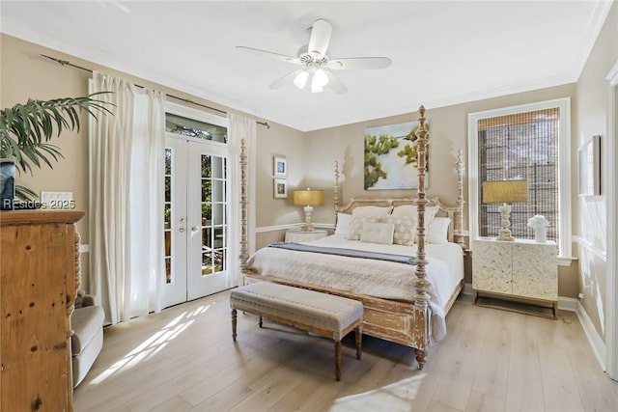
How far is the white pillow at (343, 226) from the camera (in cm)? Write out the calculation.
Edges: (345, 213), (341, 235)
True size ≈ 36.0 cm
Size in pixels = √((345 − 341)² + (235 − 213)²) = 22 px
Focal length ≈ 290 px
Distance = focal length × true size / size in pixels = 290 × 36.0 / 22 = 474.5 cm
